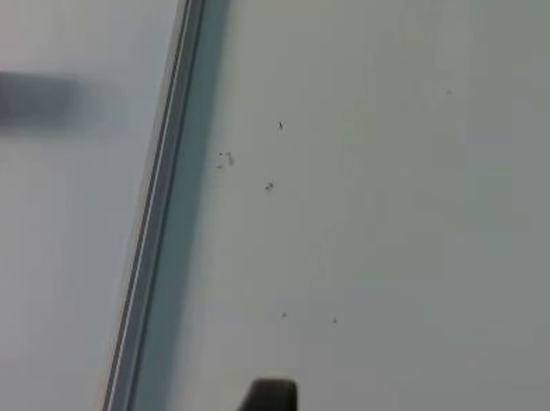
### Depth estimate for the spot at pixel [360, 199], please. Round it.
20 in

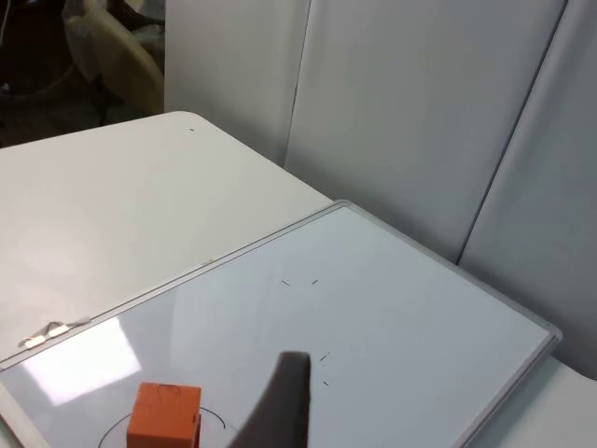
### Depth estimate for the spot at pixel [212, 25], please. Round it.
45 in

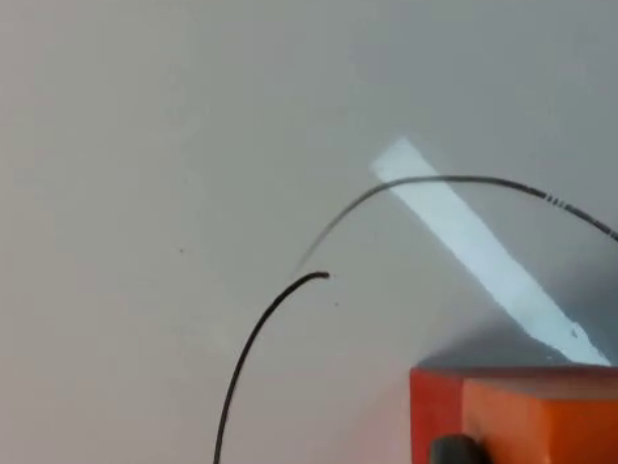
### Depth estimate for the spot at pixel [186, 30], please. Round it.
8 in

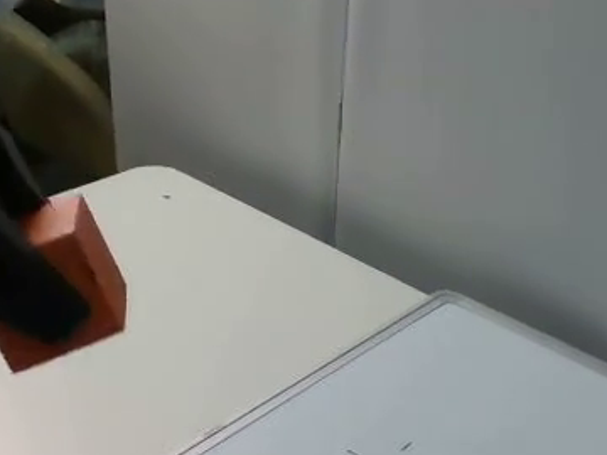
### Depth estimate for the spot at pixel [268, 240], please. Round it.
42 in

